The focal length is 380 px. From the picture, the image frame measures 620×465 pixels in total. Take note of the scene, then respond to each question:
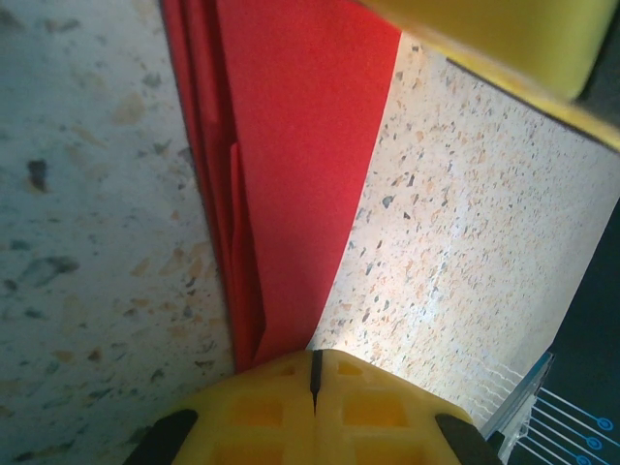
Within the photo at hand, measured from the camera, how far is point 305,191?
7.0 cm

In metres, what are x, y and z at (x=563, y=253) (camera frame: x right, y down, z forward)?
(0.205, 0.017, 0.302)

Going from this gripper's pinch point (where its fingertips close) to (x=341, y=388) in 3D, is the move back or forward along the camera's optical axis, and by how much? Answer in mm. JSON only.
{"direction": "back", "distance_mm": 23}

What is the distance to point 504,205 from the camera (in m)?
0.16

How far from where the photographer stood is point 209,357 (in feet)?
0.23

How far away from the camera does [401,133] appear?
0.09m

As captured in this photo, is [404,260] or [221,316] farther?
[404,260]

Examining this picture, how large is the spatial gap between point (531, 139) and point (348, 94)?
117 mm

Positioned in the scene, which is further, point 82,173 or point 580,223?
point 580,223

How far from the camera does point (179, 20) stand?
0.150 ft

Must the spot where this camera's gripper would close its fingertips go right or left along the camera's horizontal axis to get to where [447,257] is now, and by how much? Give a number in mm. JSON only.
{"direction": "right", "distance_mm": 47}

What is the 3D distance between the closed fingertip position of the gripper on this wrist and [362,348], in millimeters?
25

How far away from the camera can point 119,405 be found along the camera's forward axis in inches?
2.38

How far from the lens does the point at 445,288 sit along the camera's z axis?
144mm

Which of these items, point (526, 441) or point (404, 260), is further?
point (526, 441)

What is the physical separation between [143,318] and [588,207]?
36.0 centimetres

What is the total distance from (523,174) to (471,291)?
0.06 m

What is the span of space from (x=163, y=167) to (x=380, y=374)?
57 millimetres

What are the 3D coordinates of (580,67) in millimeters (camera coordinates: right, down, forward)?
(24, -15, 34)

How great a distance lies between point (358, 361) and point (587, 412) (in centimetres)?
65.1

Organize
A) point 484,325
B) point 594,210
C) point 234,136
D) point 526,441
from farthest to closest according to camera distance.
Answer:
1. point 526,441
2. point 594,210
3. point 484,325
4. point 234,136

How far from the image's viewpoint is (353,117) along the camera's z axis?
0.236 ft

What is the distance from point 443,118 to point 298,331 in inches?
2.56

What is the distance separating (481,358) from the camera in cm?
23.3

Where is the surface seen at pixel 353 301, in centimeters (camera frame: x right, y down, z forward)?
(1.1, 1.8, 10.0)

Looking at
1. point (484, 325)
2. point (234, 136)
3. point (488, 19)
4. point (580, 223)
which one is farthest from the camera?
point (580, 223)

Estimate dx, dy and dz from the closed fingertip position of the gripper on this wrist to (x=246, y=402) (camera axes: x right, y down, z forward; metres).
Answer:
(-0.013, -0.003, -0.024)
